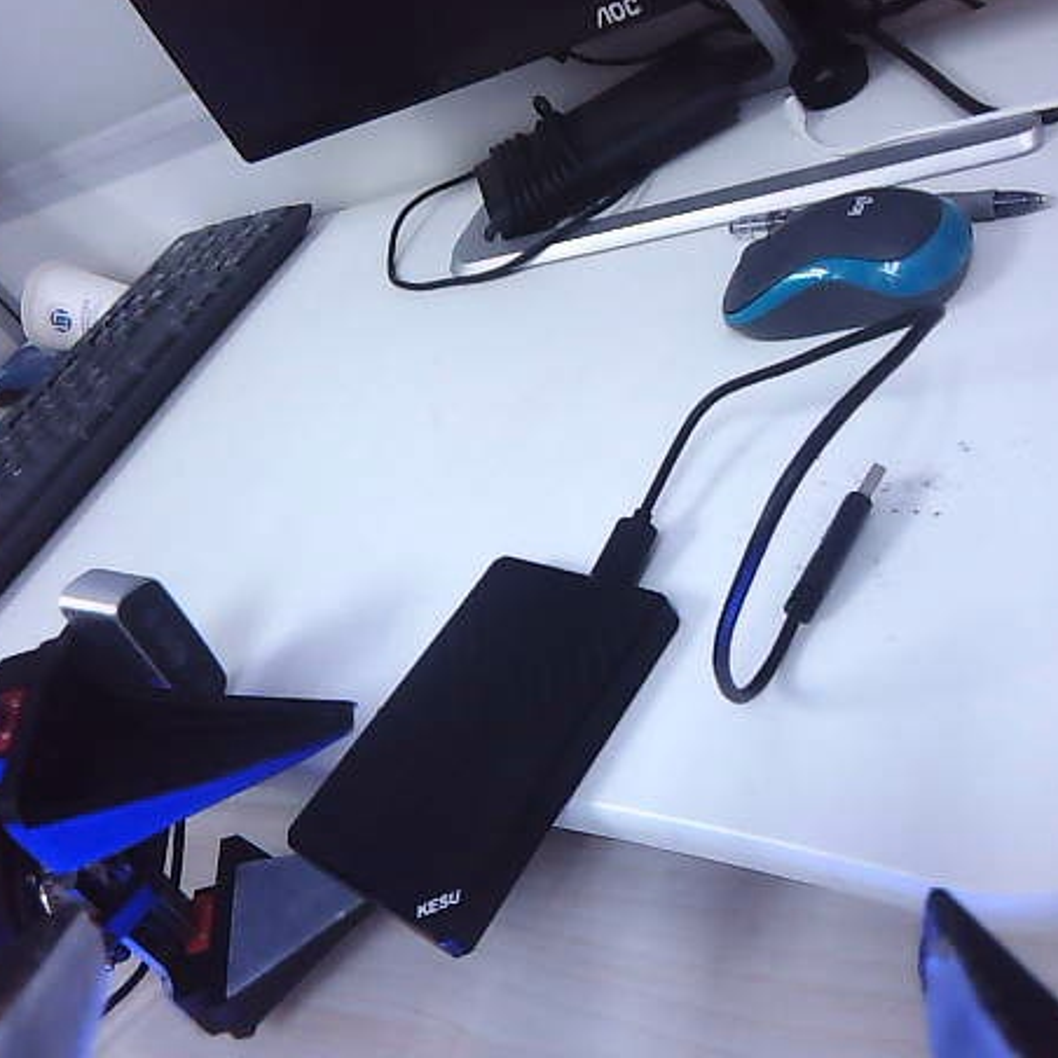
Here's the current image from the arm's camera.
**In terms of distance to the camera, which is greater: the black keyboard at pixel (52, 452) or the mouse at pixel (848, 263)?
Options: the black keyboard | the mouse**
the black keyboard

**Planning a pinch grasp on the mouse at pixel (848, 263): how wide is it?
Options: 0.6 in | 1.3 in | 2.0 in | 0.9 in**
2.0 in

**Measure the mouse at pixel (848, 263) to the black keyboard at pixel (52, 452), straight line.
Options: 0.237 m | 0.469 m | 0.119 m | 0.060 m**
0.469 m

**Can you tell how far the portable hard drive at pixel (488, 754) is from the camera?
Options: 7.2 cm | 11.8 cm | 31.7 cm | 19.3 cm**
31.7 cm

